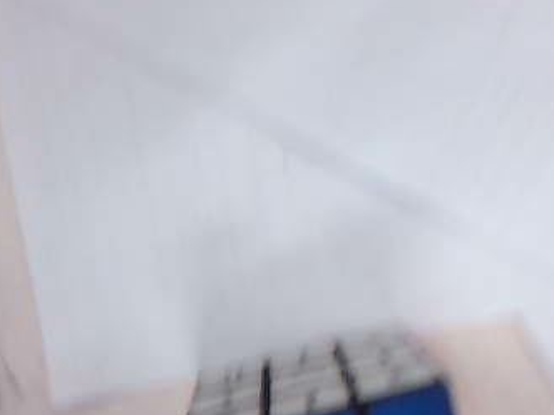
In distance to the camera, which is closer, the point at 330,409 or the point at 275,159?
the point at 330,409

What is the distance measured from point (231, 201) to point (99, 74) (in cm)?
4.9

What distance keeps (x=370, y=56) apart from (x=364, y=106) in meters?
0.014

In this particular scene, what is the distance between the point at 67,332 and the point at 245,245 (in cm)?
5.4

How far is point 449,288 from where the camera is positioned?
0.216m

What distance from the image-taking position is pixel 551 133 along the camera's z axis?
214 millimetres

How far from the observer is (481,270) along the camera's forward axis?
21.6 cm

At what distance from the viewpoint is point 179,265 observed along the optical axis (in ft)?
0.695

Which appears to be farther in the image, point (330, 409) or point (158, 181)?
point (158, 181)

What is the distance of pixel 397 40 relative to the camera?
8.27 inches

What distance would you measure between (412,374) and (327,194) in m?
0.062

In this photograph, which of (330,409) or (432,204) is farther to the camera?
(432,204)

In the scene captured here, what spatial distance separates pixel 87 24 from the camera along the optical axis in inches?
8.14

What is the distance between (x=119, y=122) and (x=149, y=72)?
16mm

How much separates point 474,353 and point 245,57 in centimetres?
10.6

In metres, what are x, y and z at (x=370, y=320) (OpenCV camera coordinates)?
(0.027, 0.032, 0.215)

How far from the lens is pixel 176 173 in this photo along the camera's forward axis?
0.690 feet

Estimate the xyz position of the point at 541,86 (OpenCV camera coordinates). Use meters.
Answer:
(0.075, -0.034, 0.213)

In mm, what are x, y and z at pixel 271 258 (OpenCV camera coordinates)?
(-1, 14, 213)

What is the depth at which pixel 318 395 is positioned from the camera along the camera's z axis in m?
0.171

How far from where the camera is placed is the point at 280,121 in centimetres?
21.0
